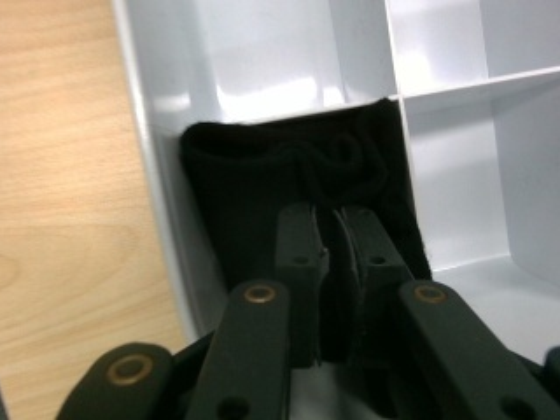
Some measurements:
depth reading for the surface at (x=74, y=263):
6.0 inches.
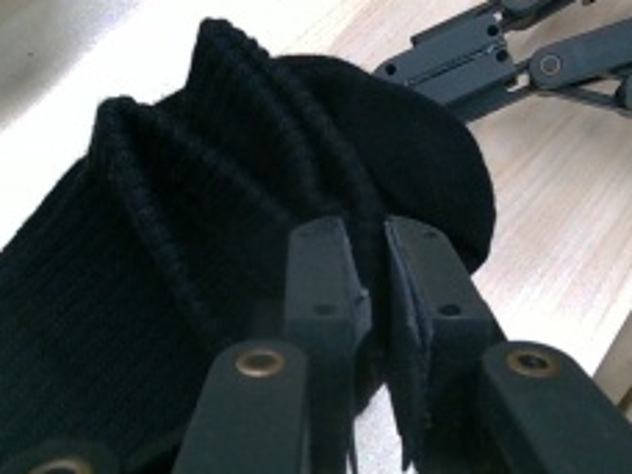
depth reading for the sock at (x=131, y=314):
4.2 inches.
